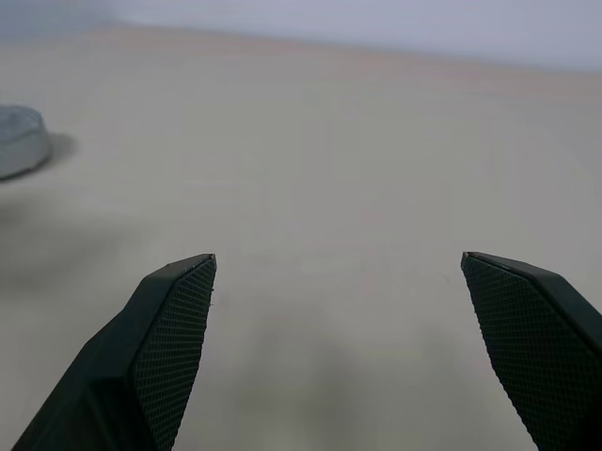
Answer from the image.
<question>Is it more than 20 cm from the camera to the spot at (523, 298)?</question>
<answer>No.</answer>
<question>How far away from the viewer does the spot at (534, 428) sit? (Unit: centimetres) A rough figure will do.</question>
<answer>7 cm from the camera.</answer>
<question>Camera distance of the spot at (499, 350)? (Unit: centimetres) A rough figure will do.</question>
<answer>Roughly 8 cm.</answer>
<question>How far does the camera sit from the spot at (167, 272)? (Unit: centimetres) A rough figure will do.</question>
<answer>I'd estimate 8 cm.</answer>
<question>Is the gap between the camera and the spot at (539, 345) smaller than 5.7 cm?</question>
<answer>No.</answer>
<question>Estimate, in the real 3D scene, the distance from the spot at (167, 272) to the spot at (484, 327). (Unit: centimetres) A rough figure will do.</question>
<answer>Around 8 cm, point to point.</answer>
